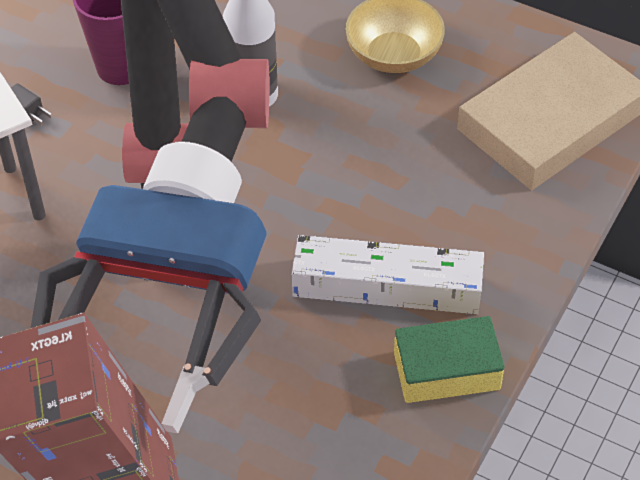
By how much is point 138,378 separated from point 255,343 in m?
0.11

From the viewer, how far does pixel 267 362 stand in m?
1.38

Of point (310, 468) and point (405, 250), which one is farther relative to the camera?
point (405, 250)

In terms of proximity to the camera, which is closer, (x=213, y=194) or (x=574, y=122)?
(x=213, y=194)

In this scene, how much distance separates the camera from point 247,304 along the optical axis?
1.06 m

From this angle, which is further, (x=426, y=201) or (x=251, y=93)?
(x=426, y=201)

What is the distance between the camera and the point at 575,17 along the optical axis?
2.04 metres

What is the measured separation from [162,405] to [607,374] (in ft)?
3.60

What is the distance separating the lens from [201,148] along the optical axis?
111.1 centimetres

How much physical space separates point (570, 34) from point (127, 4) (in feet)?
1.81

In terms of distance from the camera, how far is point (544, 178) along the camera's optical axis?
149.8 centimetres

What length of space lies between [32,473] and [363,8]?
789mm

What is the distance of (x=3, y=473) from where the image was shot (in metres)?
1.31

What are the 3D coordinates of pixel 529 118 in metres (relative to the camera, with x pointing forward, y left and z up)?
(1.509, -0.212, 0.123)

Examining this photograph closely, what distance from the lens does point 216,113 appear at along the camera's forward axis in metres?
1.14

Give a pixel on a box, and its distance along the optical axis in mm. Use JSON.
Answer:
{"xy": [551, 110], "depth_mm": 1515}

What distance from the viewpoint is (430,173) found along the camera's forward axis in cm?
151.2

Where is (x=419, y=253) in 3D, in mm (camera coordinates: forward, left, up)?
(1401, -94, -13)
